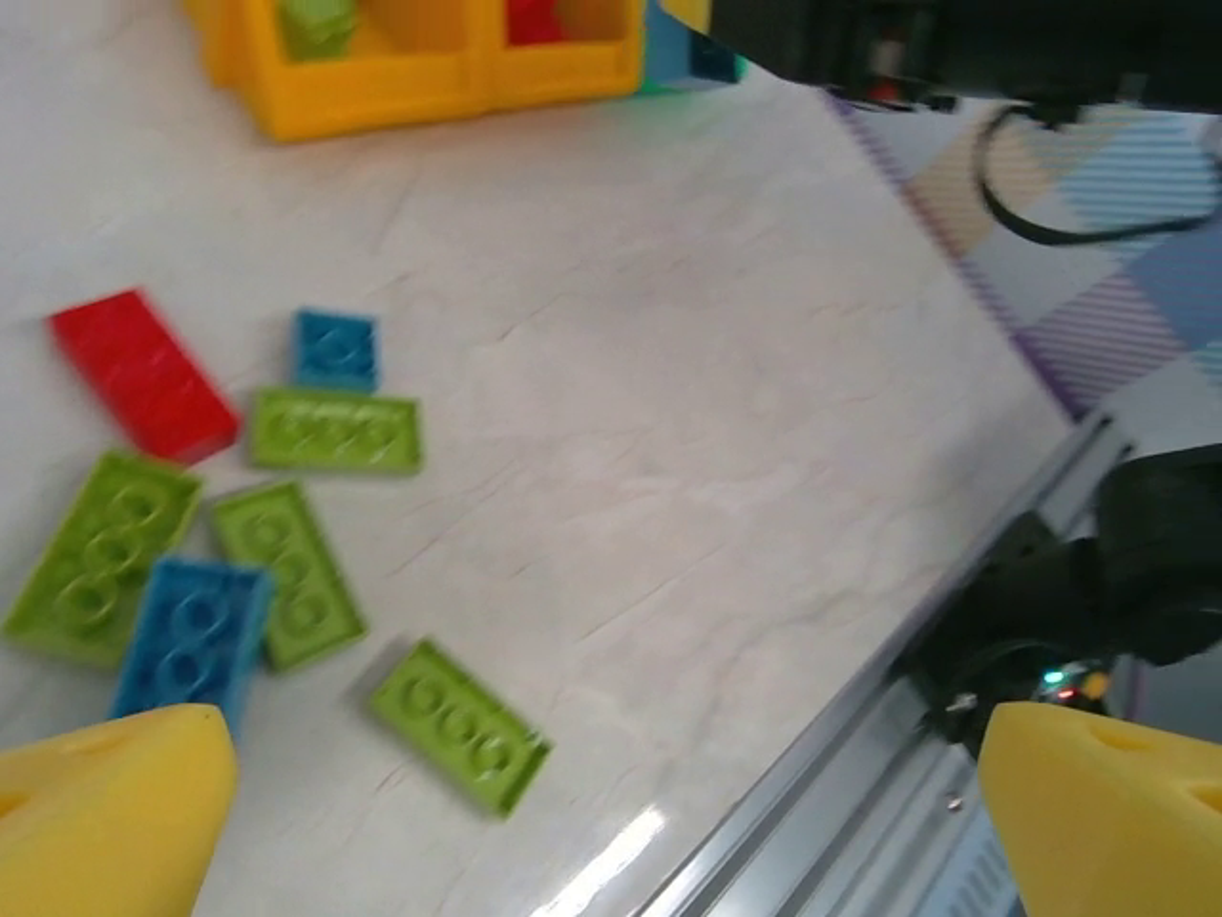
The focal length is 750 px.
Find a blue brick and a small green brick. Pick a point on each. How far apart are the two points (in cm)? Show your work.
Blue brick: at (193, 654), depth: about 22.1 cm
Small green brick: at (73, 612), depth: about 21.7 cm
Difference across the image: about 3.6 cm
Depth difference = 22.1 - 21.7 = 0.4 cm
Straight-line distance = sqrt(difference across the image^2 + depth difference^2) = sqrt(3.6^2 + 0.4^2) = 3.6 cm
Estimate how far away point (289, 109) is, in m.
0.319
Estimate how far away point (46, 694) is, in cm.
22.2
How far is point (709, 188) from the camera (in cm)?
50.8
